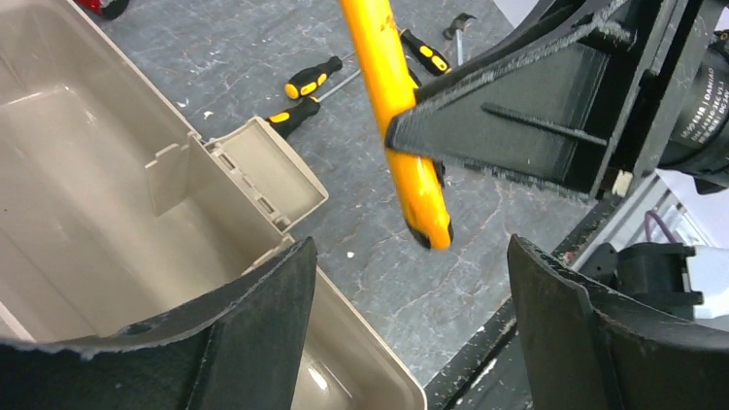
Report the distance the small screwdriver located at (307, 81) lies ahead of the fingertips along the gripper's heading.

Along the gripper's pointing direction, the small screwdriver located at (307, 81) lies ahead of the fingertips by 0.309 m.

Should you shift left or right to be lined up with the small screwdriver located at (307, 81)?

Relative to my fingers, the small screwdriver located at (307, 81) is on my left.

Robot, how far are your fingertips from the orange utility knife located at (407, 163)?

The separation between the fingertips and the orange utility knife located at (407, 163) measures 0.032 m.

